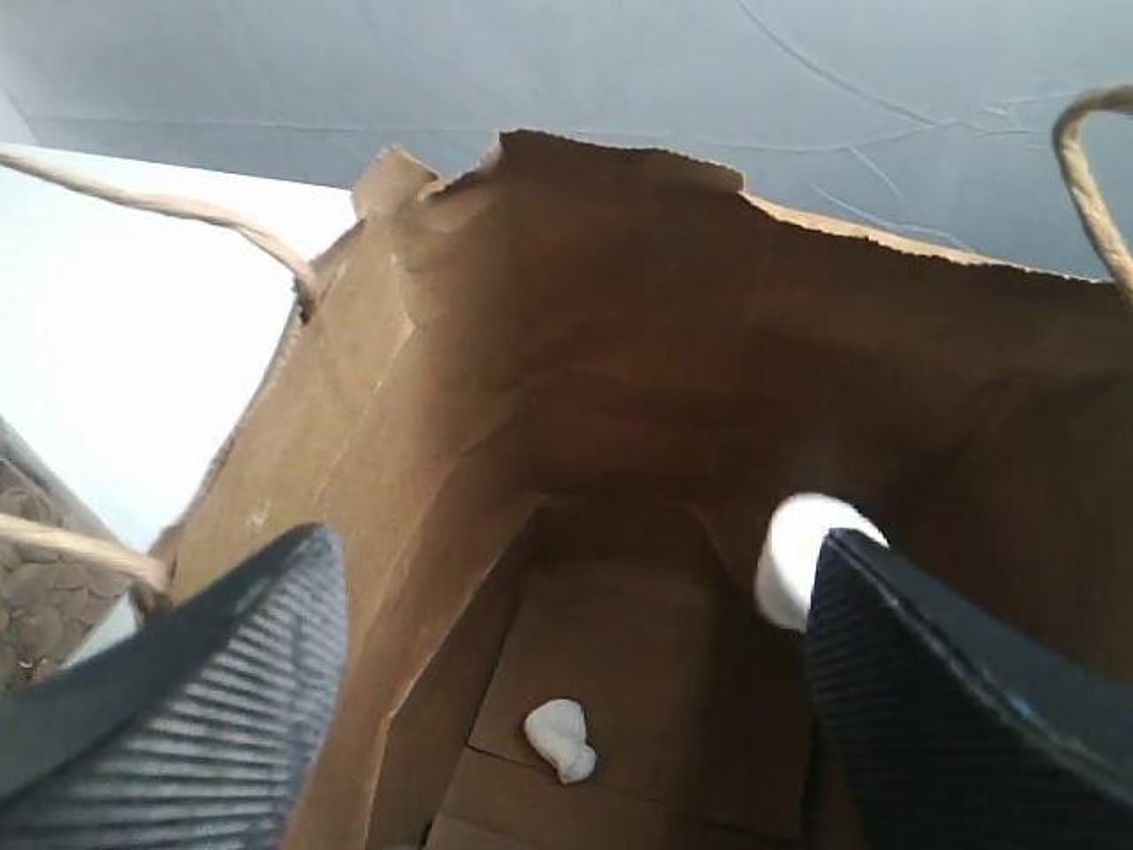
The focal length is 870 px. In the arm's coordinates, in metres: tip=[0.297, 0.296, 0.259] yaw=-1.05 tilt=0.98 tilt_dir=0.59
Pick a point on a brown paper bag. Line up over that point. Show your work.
Brown paper bag: pixel (585, 408)
Where the gripper would land: below the image
Error right in the image: about -0.005 m
Error up in the image: about 0.131 m
Image right, in the arm's axes = (cos(yaw), sin(yaw)) = (cos(-1.05), sin(-1.05)) = (0.498, -0.867)
Image up, in the arm's axes = (-sin(yaw), cos(yaw)) = (0.867, 0.498)
Move = error right * image right + error up * image up = -0.005 * (0.498, -0.867) + 0.131 * (0.867, 0.498) = (0.111, 0.070) m
Goal = tip + move = (0.297, 0.296) + (0.111, 0.070) = (0.408, 0.366) m
Distance to move = sqrt(0.111^2 + 0.070^2) = 0.131 m
Already lined up (within 0.02 m)? 0.131 >= 0.02, so no
